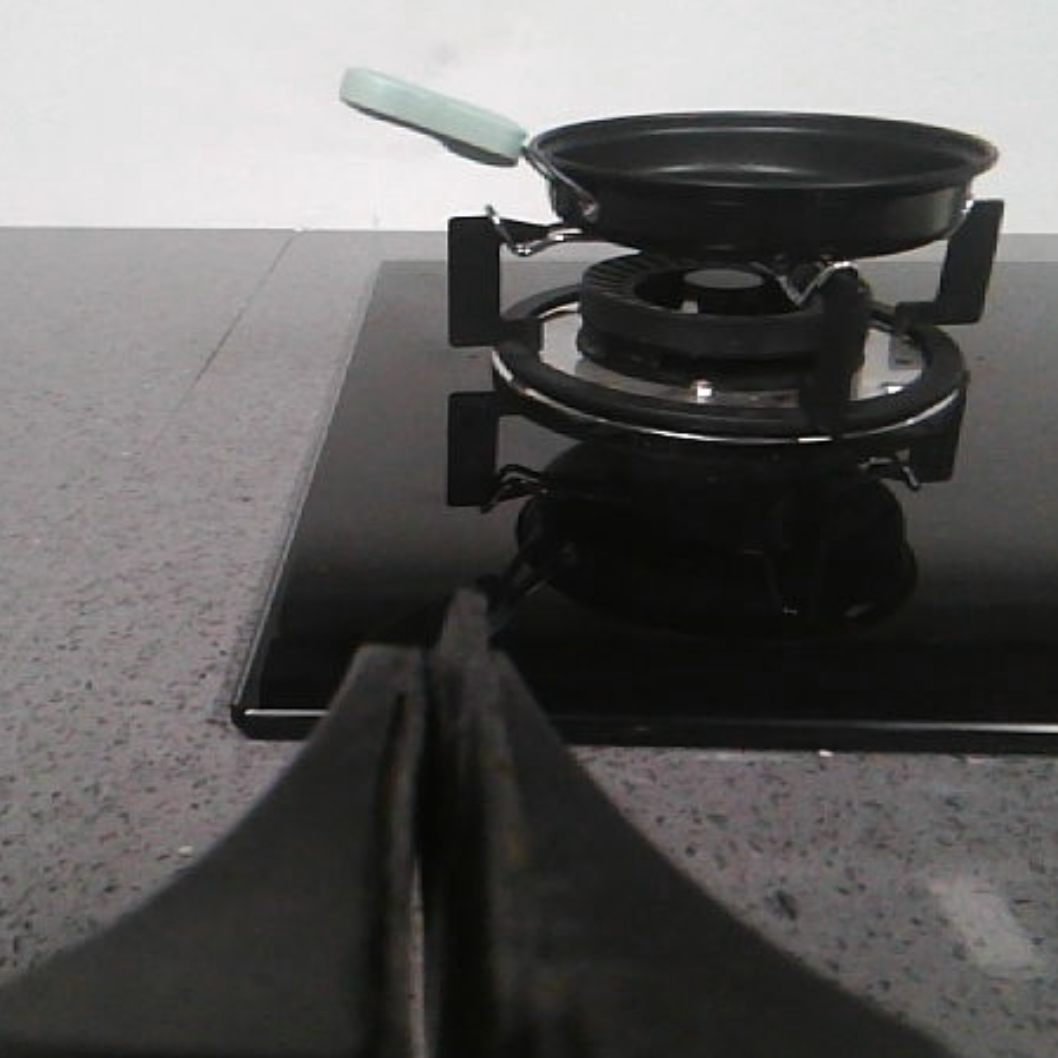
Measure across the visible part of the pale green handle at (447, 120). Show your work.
True size ≈ 6.0 cm
Edges: (343, 83), (521, 147)
Apparent size = sqrt((521 - 343)^2 + (147 - 83)^2) = 189 px
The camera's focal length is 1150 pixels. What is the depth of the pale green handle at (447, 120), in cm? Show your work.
Distance = focal length * true size / apparent size = 1150 * 6.0 / 189 = 36.5 cm
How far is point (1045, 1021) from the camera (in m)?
0.185
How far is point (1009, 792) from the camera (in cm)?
23.4
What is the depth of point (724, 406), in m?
0.389
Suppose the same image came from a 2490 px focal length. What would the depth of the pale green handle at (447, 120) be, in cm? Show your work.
Distance = focal length * true size / apparent size = 2490 * 6.0 / 189 = 79.0 cm
